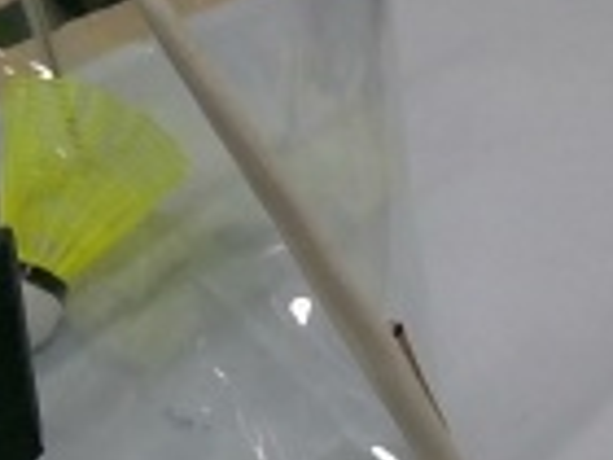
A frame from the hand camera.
the spot at <545, 199> or the spot at <299, 111> farther away = spot at <299, 111>
the spot at <168, 194> observed depth (inches) = 14
measured depth of the spot at <63, 194> (inches) = 13
the spot at <168, 194> to the spot at <545, 199> straight line (inches) = 5
